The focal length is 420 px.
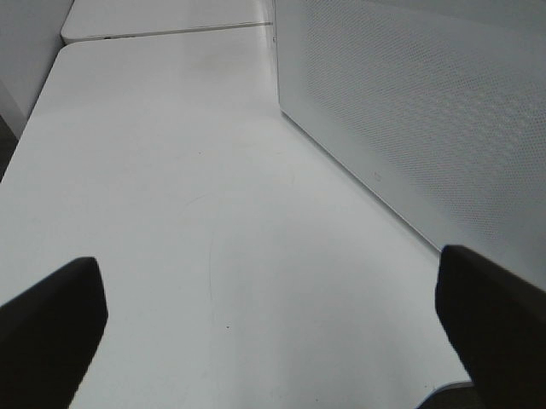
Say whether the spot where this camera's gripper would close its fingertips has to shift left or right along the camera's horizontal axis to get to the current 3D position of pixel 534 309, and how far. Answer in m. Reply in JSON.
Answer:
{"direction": "right", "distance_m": 0.052}

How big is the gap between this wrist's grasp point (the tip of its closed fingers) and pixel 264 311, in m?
0.277

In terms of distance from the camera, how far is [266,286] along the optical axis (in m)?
0.400

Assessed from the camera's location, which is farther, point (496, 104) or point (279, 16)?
point (279, 16)

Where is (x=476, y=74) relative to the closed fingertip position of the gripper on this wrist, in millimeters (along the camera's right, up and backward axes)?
(134, 104, -156)

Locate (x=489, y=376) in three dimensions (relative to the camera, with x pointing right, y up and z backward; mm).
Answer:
(51, -44, -99)

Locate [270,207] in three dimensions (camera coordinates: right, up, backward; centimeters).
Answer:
(-0.2, -2.4, -45.9)

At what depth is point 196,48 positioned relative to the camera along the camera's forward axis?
2.182 feet

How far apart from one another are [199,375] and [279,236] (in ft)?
0.492

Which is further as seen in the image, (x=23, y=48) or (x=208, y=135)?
(x=23, y=48)

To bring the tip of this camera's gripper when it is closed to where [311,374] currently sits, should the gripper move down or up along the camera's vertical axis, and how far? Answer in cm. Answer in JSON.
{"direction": "down", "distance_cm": 12.3}

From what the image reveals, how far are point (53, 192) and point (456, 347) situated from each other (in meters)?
0.488

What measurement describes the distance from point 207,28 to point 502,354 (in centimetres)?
69.4

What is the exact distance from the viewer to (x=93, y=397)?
1.141 ft

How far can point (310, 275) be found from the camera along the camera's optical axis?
405 mm

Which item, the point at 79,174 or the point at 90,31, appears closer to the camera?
the point at 79,174

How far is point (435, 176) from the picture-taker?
0.355m

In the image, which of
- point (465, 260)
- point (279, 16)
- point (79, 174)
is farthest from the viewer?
point (79, 174)

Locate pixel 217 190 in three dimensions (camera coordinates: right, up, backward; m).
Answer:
(-0.062, -0.005, -0.480)

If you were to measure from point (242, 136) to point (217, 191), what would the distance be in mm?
91

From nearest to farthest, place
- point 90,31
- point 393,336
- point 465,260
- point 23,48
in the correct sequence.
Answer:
point 465,260 → point 393,336 → point 23,48 → point 90,31

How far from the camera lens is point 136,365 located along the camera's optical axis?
14.25 inches

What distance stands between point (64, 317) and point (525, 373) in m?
0.101

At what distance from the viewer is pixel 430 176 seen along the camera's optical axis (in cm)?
36.0

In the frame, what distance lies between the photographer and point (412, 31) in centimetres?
30.5

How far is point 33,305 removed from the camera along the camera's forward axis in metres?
0.091
